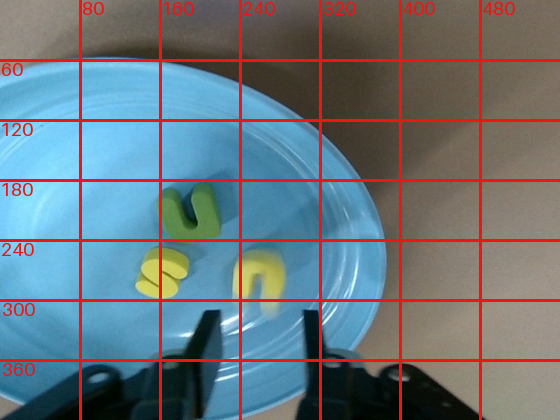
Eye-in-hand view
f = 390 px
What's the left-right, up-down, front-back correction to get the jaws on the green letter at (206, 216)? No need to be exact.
It's 22 millimetres left, 50 millimetres up and 2 millimetres back.
